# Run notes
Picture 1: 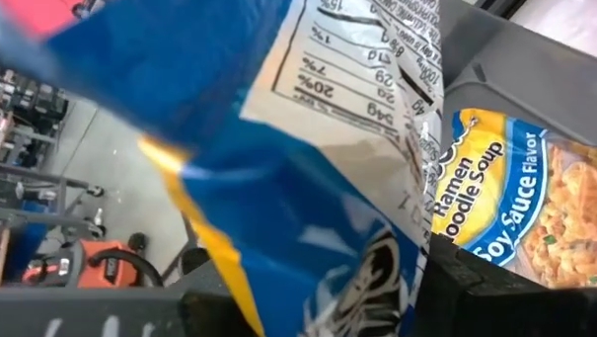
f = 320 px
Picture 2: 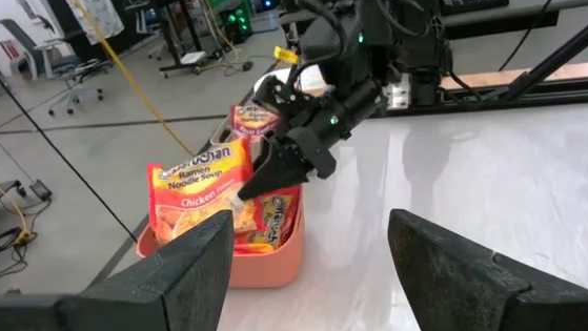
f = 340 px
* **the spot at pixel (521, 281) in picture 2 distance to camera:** 2.5 inches
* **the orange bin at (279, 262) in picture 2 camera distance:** 14.7 inches
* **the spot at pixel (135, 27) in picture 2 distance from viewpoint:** 231.5 inches
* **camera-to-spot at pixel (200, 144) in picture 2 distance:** 106.0 inches
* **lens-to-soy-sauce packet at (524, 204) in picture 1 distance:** 6.1 inches
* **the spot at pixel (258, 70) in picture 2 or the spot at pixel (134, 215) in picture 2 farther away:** The spot at pixel (258, 70) in picture 2
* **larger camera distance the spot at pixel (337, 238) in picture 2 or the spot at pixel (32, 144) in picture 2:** The spot at pixel (32, 144) in picture 2
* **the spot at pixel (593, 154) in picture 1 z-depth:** 5.9 inches
